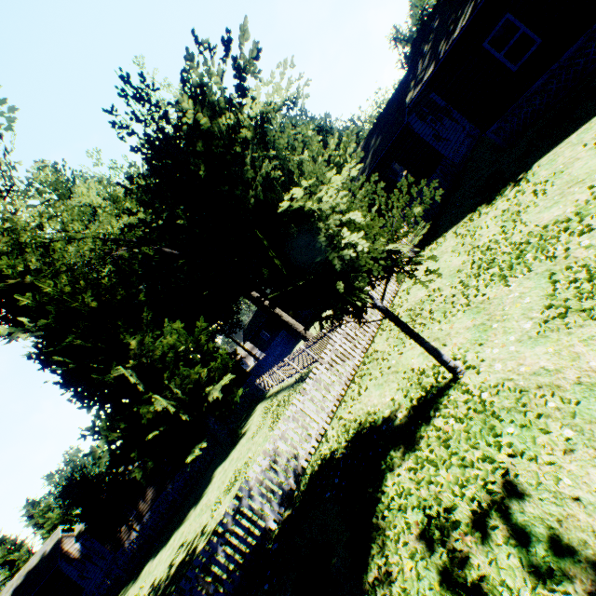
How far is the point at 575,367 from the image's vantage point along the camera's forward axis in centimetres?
372

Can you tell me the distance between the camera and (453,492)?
3855 mm

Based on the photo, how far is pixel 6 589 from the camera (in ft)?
80.7

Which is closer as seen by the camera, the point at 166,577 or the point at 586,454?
the point at 586,454

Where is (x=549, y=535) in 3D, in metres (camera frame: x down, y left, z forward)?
(2.37, -2.52, 2.98)

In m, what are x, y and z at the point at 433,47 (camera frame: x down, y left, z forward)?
(-10.50, -5.67, 12.47)

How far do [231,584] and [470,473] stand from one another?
19.5ft

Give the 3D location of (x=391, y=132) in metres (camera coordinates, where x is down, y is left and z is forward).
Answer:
(-10.10, -5.72, 18.20)

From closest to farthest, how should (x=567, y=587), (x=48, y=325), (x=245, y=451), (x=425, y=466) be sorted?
(x=567, y=587) < (x=425, y=466) < (x=245, y=451) < (x=48, y=325)

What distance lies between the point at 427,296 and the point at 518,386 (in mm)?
5055

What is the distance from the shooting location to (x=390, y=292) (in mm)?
11773

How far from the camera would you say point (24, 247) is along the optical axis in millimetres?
19656

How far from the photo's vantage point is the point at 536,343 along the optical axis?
14.3 ft

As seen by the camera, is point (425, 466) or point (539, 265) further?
point (539, 265)

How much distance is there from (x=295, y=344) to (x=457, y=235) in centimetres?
2133

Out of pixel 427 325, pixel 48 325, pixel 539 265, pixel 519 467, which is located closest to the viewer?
pixel 519 467

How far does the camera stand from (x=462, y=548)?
353 cm

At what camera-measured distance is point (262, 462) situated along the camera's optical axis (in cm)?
764

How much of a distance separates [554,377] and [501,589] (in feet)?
7.90

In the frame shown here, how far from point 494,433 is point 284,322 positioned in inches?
748

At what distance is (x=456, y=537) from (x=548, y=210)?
22.1ft

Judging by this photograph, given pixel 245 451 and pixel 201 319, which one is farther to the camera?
pixel 201 319

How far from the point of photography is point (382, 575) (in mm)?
4008
